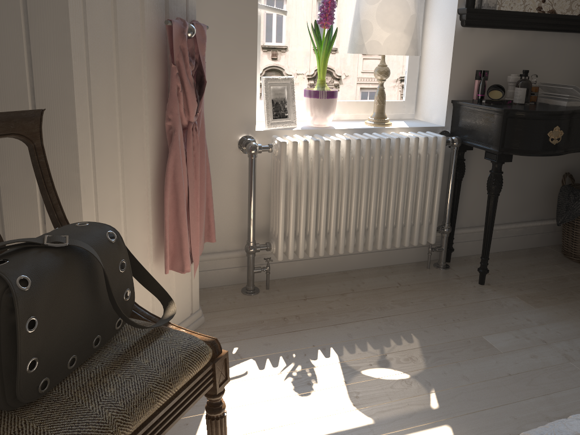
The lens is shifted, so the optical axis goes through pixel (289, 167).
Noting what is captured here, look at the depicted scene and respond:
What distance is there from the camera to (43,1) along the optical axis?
47.2 inches

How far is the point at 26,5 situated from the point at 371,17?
1.41 metres

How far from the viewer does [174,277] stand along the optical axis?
1752mm

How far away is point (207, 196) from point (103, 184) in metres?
0.50

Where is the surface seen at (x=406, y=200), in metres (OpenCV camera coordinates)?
(0.54, 0.16, 2.31)

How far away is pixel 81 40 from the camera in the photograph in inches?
49.8

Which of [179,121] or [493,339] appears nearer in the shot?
[179,121]

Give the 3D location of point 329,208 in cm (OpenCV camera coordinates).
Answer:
(17, 18, 218)

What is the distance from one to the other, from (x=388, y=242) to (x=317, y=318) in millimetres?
517

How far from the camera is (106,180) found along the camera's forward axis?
4.61 feet

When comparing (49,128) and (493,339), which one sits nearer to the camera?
(49,128)

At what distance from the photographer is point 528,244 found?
277 cm

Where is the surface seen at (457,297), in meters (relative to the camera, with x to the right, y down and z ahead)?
(0.74, 0.57, 2.20)

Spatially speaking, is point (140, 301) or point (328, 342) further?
point (328, 342)

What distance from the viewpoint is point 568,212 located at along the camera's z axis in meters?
2.51

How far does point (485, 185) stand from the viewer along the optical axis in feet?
8.52

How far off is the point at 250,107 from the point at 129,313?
1230 mm

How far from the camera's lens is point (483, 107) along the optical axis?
2199 millimetres

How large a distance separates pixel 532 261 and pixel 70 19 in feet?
7.94

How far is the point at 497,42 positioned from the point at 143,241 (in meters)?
1.89

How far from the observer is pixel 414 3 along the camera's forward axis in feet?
7.15

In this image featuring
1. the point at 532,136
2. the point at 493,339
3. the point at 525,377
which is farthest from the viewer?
the point at 532,136

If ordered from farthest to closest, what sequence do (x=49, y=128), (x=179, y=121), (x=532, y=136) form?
(x=532, y=136)
(x=179, y=121)
(x=49, y=128)
